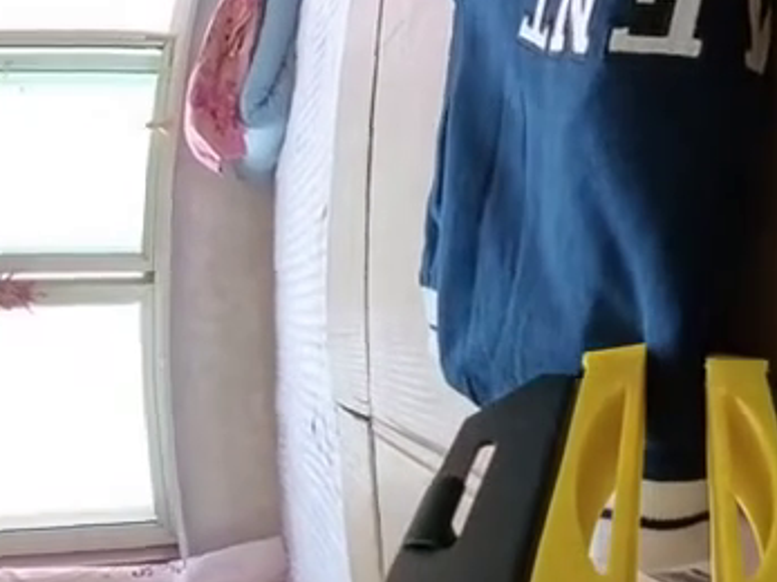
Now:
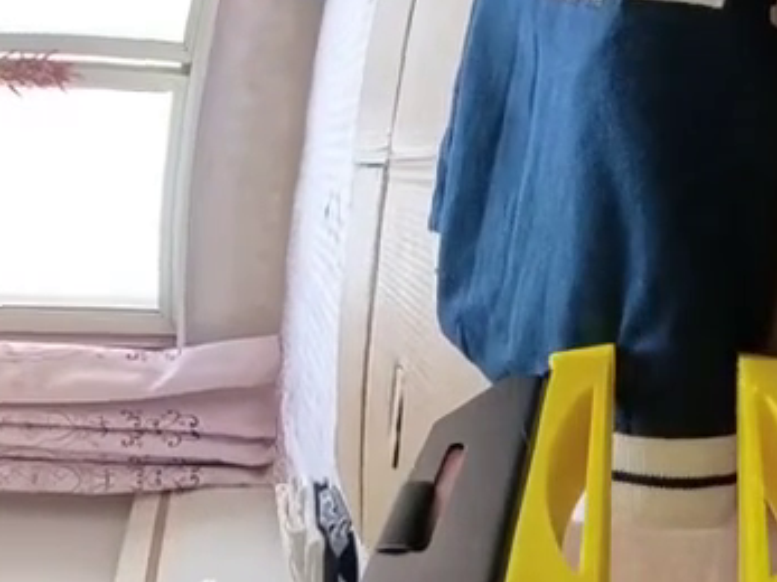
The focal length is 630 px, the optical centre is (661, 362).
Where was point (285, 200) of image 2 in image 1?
[267, 398]
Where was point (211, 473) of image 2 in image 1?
out of view
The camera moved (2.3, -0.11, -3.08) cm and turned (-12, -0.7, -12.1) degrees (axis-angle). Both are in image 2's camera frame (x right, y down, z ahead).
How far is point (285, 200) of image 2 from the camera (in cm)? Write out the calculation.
In image 1: (267, 398)
Lens distortion: too large to triangulate
Depth by eye ≈ 211.9 cm
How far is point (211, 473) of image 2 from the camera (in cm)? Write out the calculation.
In image 1: out of view, so can't triangulate
Depth by eye ≈ 220.8 cm
